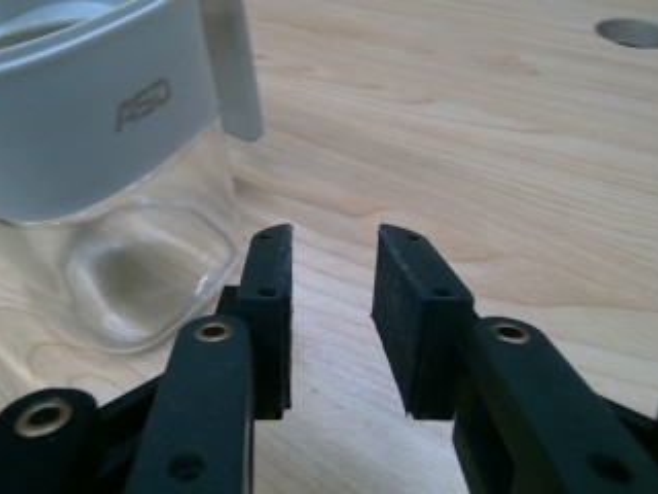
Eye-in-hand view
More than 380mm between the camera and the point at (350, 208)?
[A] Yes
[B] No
B
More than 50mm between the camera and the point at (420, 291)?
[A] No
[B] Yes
B
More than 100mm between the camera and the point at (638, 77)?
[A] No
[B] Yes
B
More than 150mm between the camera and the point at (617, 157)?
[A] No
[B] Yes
B
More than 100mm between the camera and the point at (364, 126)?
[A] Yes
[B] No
A
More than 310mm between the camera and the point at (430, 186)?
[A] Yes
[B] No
B
